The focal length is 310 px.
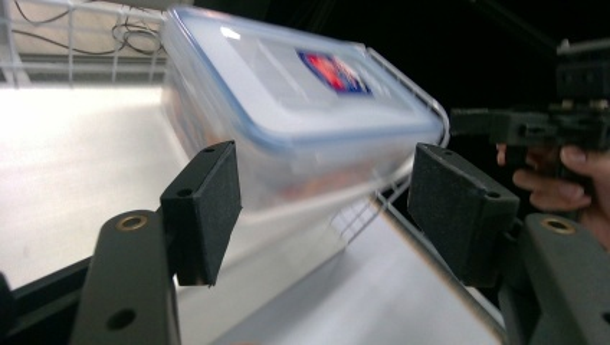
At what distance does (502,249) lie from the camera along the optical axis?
72 millimetres

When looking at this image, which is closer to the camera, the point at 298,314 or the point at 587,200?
the point at 587,200

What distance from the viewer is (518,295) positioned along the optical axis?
0.07m

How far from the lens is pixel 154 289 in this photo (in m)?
0.05

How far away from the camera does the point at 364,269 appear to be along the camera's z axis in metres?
0.48

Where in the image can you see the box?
(288, 122)

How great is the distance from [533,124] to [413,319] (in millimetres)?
341

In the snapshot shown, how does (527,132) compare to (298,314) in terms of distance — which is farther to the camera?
(298,314)

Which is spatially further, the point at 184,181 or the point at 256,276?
the point at 256,276

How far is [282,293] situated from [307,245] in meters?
0.08

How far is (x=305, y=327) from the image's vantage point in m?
0.38

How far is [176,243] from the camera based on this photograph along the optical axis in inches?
2.87

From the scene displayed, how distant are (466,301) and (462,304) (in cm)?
1.5

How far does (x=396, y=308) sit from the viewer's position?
0.46 m

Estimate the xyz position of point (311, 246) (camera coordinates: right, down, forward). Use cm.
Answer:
(0.9, 10.6, 45.0)

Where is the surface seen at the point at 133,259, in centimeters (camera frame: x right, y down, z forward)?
(-3.3, 1.7, 6.0)

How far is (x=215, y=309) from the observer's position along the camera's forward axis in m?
0.33

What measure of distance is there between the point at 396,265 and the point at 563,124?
13.69 inches
